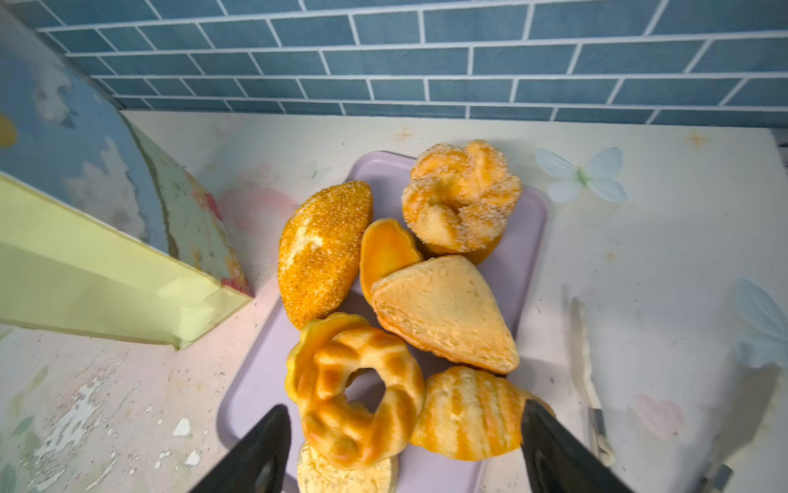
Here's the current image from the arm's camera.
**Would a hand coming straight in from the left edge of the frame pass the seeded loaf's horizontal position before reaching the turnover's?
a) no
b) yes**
b

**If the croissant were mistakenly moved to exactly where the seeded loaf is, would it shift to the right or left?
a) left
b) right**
a

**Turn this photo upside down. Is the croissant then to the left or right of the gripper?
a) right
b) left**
b

